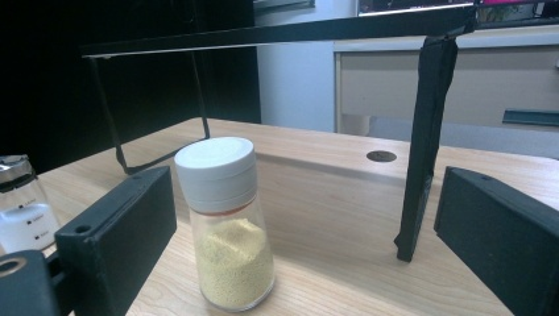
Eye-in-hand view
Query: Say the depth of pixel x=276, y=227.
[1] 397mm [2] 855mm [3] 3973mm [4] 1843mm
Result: 1
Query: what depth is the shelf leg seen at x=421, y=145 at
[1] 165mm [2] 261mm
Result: 2
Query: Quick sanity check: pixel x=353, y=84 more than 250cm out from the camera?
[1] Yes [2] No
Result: 2
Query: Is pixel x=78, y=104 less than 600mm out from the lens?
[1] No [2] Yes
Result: 1
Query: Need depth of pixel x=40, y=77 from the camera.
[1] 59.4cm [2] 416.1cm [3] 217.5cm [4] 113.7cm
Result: 4
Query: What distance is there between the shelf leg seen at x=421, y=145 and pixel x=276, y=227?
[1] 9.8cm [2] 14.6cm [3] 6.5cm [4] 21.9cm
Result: 4
